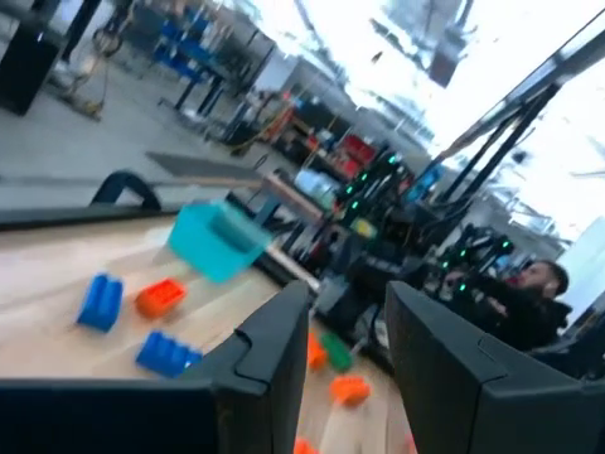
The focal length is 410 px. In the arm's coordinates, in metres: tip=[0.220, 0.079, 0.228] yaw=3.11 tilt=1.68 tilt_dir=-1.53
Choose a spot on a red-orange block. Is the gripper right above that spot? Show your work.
Red-orange block: at (160, 295)
Spot straight below the gripper: below the image
Error right in the image ≈ -0.079 m
Error up in the image ≈ 0.345 m
Image right, in the arm's axes = (cos(yaw), sin(yaw)) = (cos(3.11), sin(3.11)) = (-1.000, 0.032)
Image up, in the arm's axes = (-sin(yaw), cos(yaw)) = (-0.032, -1.000)
Move = error right × image right + error up × image up = -0.079 × (-1.000, 0.032) + 0.345 × (-0.032, -1.000) = (0.068, -0.348) m
New position = tip + move = (0.220, 0.079) + (0.068, -0.348) = (0.288, -0.269) m
Length of the move = √(0.068² + (-0.348)²) = 0.355 m
Lined up (within 0.02 m)? 0.355 ≥ 0.02, so no
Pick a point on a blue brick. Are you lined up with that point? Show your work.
Blue brick: at (100, 313)
Spot straight below the gripper: below the image
Error right in the image ≈ -0.109 m
Error up in the image ≈ 0.264 m
Image right, in the arm's axes = (cos(yaw), sin(yaw)) = (cos(3.11), sin(3.11)) = (-1.000, 0.032)
Image up, in the arm's axes = (-sin(yaw), cos(yaw)) = (-0.032, -1.000)
Move = error right × image right + error up × image up = -0.109 × (-1.000, 0.032) + 0.264 × (-0.032, -1.000) = (0.101, -0.267) m
New position = tip + move = (0.220, 0.079) + (0.101, -0.267) = (0.321, -0.188) m
Length of the move = √(0.101² + (-0.267)²) = 0.285 m
Lined up (within 0.02 m)? 0.285 ≥ 0.02, so no
